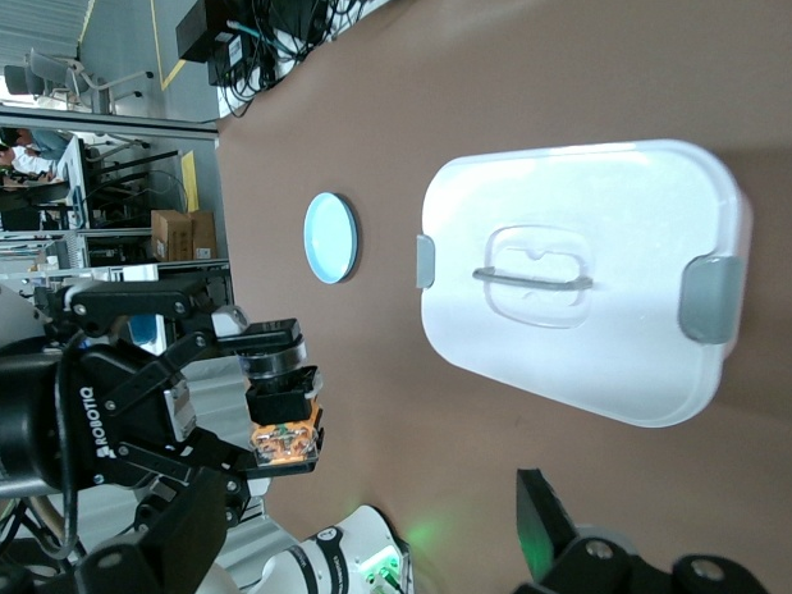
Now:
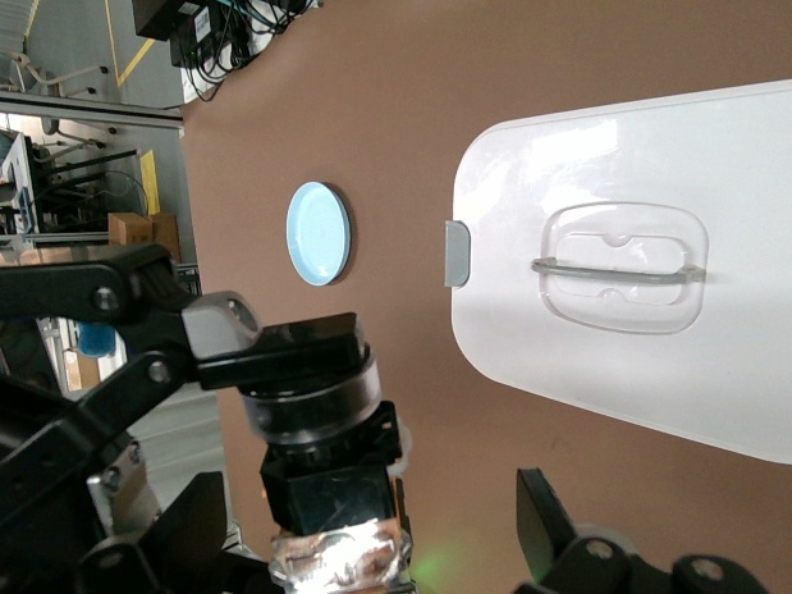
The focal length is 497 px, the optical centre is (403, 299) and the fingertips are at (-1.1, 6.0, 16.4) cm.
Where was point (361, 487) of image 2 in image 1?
[291, 403]
